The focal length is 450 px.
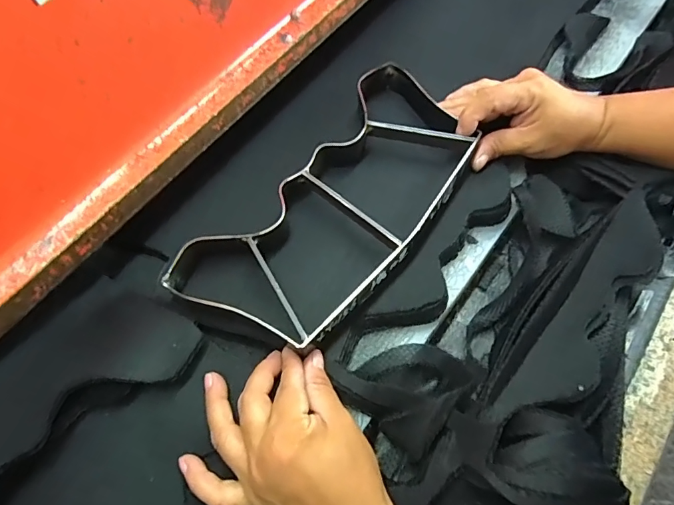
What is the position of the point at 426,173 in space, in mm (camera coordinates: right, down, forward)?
(84, -74, 416)

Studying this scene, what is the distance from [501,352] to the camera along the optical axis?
347mm

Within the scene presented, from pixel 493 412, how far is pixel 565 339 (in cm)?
8.0

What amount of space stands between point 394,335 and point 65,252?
26.1 centimetres

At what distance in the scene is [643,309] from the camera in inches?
15.36

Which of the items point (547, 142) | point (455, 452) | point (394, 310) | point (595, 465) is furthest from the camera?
point (547, 142)

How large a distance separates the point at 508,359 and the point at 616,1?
0.488m

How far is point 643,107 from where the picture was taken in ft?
1.234

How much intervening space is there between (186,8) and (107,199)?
15.4 centimetres

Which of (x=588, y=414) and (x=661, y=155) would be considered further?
(x=661, y=155)

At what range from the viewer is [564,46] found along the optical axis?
51.0cm

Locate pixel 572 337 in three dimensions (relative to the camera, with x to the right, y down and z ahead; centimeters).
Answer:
(17.7, 6.4, 33.5)

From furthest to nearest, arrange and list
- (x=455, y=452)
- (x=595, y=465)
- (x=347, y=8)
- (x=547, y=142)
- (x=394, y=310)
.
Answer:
1. (x=347, y=8)
2. (x=547, y=142)
3. (x=394, y=310)
4. (x=455, y=452)
5. (x=595, y=465)

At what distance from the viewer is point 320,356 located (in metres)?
0.337

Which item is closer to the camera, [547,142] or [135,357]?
[135,357]

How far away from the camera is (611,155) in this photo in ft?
1.333

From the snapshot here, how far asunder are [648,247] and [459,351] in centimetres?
17.5

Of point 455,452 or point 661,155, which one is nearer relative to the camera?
point 455,452

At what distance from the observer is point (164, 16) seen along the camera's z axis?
31.8 centimetres

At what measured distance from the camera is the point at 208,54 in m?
0.373

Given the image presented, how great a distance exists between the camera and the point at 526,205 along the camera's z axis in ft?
1.261

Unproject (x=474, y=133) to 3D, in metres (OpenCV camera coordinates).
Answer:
(0.121, -0.105, 0.392)

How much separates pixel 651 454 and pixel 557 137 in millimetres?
260
